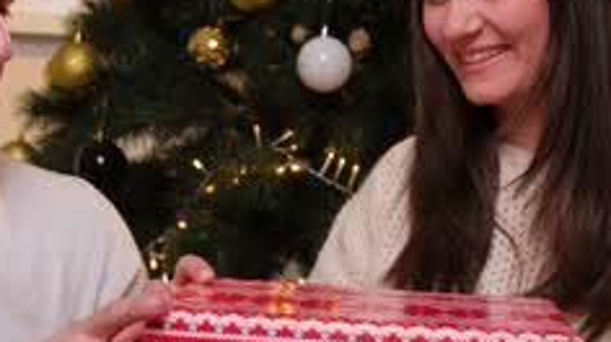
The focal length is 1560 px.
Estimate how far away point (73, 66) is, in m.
2.31
